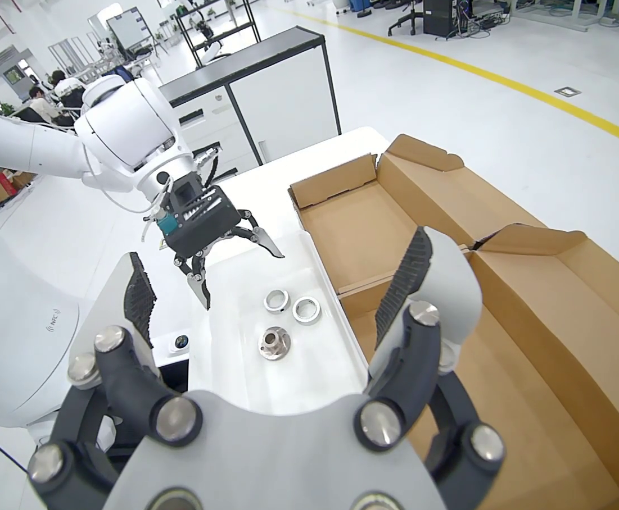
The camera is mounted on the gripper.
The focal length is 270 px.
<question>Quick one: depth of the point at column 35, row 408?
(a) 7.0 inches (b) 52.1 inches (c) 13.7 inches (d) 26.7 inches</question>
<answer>c</answer>
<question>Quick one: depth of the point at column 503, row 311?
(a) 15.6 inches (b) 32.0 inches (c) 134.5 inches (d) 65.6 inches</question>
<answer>a</answer>
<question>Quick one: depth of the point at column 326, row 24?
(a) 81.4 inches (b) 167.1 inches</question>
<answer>b</answer>
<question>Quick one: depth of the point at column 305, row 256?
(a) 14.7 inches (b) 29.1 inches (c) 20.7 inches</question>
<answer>c</answer>
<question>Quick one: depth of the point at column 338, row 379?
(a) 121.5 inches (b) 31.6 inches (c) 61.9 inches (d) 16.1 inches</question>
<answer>d</answer>
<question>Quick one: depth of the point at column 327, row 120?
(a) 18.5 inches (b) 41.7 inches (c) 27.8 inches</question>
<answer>b</answer>
